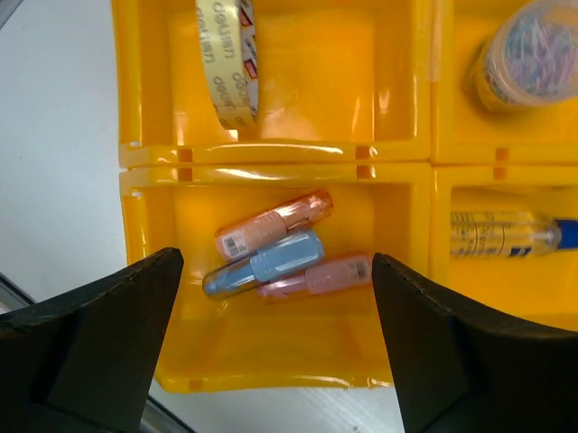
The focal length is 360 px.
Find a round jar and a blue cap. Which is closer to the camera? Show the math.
Round jar: at (533, 54), depth ≈ 20.3 cm
Blue cap: at (568, 234), depth ≈ 23.1 cm
Compare the depths: 20.3 < 23.1
Closer: round jar
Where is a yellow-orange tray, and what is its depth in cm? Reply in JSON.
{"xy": [271, 155], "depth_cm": 17.5}
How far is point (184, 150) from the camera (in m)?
0.175
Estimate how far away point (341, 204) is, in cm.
25.2
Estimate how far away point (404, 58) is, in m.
0.181
